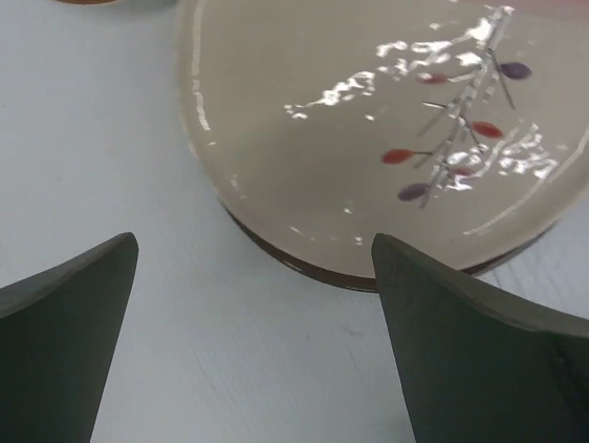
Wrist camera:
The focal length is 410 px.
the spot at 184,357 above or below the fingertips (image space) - below
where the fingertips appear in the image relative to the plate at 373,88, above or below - below
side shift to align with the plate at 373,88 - right: 5.9cm
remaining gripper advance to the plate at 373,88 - 8.5cm
